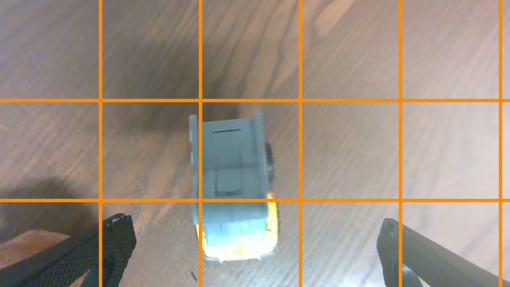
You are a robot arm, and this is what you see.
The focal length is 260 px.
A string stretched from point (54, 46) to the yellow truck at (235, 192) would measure 22.7 centimeters.
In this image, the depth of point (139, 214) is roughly 22.2 centimeters.
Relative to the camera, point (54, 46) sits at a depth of 23.8 centimeters.
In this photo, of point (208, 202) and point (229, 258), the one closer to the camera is point (208, 202).
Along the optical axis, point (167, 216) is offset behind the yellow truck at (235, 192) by 6.9 centimeters.
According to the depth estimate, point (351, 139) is 23.3 centimeters from the camera.
